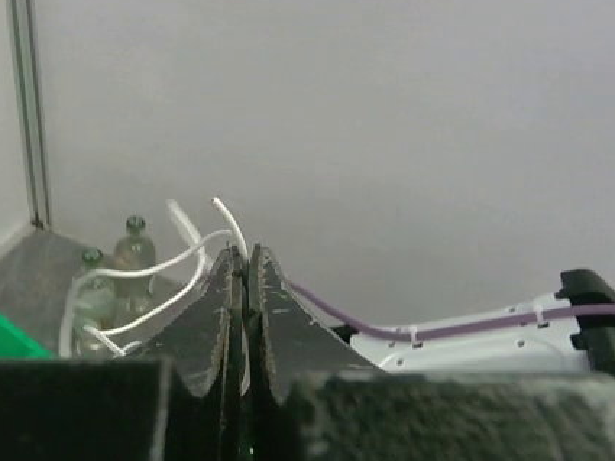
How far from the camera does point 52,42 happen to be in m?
0.823

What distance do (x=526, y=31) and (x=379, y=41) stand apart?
6.39 inches

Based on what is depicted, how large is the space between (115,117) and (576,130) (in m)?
0.649

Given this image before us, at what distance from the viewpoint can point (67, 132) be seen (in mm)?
915

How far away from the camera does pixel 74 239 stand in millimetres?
1055

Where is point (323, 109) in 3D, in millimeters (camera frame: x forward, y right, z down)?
(758, 21, -163)

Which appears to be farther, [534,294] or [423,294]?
[423,294]

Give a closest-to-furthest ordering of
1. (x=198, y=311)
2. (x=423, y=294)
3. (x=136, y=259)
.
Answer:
(x=198, y=311) → (x=136, y=259) → (x=423, y=294)

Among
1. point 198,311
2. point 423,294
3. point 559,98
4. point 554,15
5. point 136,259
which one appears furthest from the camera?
point 423,294

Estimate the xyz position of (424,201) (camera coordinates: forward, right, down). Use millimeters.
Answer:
(796, 159, -41)

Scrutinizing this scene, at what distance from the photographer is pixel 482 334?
47.1cm

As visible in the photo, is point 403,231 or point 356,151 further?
point 403,231

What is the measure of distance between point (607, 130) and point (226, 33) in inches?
18.83

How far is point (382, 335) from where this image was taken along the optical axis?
1.672ft

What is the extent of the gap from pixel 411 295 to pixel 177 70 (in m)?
0.487

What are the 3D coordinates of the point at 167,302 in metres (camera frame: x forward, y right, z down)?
(0.913, -0.228, 0.117)

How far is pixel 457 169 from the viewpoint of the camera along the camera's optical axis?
75.4 centimetres

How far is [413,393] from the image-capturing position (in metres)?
0.035

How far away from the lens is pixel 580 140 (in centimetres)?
68.9

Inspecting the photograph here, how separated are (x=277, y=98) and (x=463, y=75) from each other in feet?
0.801

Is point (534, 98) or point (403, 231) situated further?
point (403, 231)

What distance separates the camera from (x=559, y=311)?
17.78 inches

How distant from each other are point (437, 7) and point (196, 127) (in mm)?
382
